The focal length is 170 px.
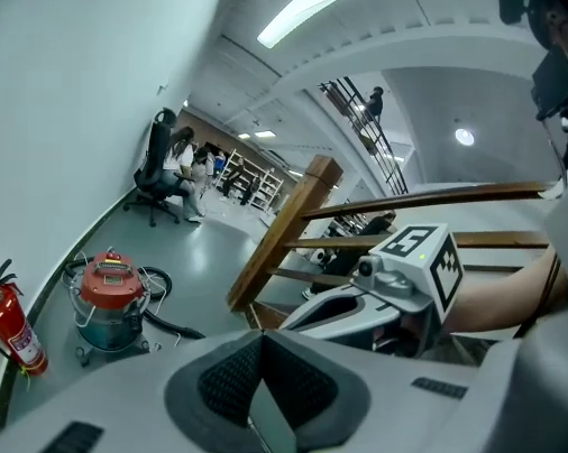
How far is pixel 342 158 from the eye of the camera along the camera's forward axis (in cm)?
362.3

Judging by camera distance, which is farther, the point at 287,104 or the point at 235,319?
the point at 287,104

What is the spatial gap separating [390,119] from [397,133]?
62.0 centimetres

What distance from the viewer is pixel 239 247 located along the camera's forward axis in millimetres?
2513

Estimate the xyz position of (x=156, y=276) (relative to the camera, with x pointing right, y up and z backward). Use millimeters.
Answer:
(-931, -353, -995)

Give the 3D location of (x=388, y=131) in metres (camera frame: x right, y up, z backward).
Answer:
(3.333, 3.012, -4.758)

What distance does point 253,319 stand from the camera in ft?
3.87

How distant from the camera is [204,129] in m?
4.91

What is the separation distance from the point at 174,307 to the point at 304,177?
3.998 ft

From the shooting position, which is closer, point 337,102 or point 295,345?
point 295,345

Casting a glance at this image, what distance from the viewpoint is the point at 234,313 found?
1199mm

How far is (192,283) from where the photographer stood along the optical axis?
1.21 metres

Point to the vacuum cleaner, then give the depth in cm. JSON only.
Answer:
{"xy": [111, 298], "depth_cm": 33.5}

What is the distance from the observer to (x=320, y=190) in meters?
1.07

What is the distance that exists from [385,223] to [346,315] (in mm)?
1989

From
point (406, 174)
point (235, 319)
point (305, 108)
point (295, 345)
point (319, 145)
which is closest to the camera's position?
point (295, 345)

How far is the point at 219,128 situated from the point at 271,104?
8.256 feet

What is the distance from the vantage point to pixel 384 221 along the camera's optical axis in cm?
180.9
